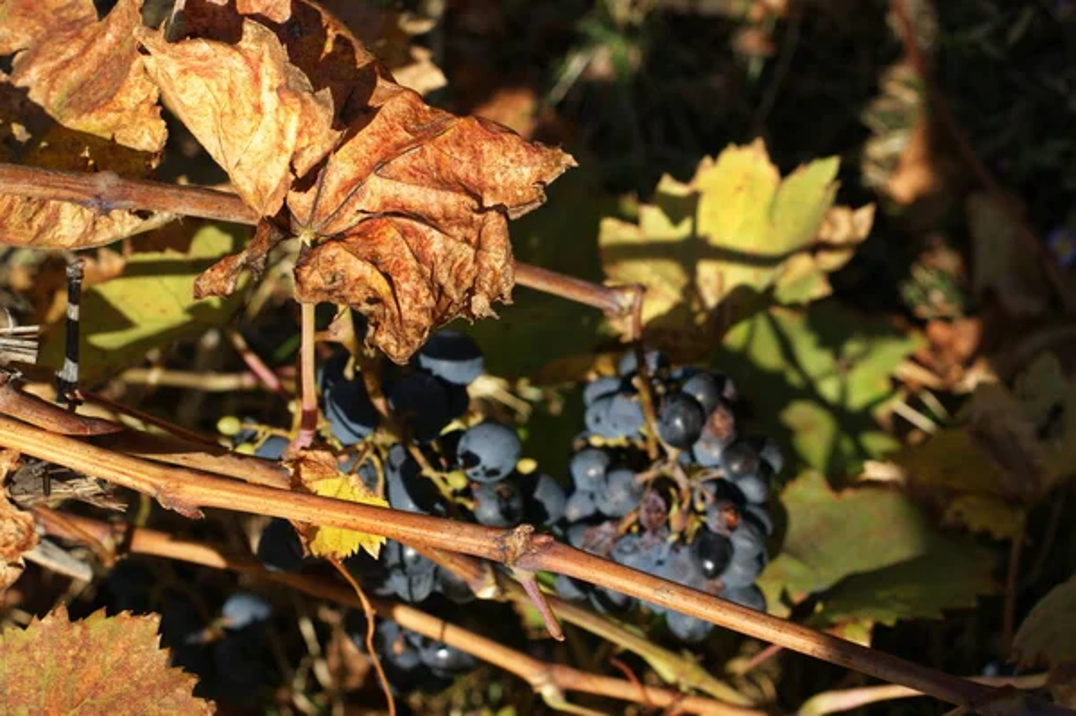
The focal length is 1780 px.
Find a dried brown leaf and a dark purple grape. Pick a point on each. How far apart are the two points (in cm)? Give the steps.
Dried brown leaf: at (409, 277), depth ≈ 36.8 cm
Dark purple grape: at (409, 485), depth ≈ 42.7 cm
Gap across the image ≈ 4.8 cm
Depth gap = 42.7 − 36.8 = 5.9 cm
Straight-line distance = √(gap across the image² + depth gap²) = √(4.8² + 5.9²) = 7.6 cm
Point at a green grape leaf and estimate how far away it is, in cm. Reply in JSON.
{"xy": [732, 241], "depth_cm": 51.5}
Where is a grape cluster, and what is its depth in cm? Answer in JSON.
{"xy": [671, 492], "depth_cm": 45.2}
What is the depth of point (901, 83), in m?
0.665
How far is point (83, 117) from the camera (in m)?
0.412
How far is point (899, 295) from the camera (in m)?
0.644
